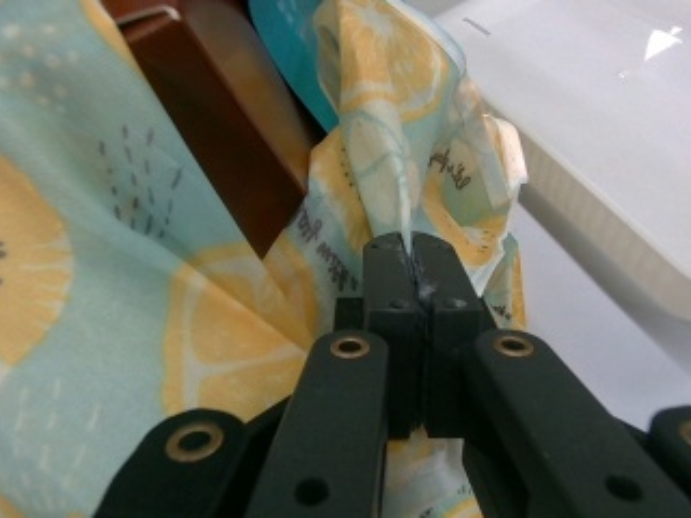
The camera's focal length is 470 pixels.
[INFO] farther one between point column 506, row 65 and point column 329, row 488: Point column 506, row 65
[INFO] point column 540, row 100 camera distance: 0.293 m
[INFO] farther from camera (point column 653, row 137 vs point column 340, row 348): Point column 653, row 137
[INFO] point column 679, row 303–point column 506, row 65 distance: 0.206 m
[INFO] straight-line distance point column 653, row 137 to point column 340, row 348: 0.263 m
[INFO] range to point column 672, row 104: 0.261 m
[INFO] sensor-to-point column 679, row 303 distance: 0.187 m
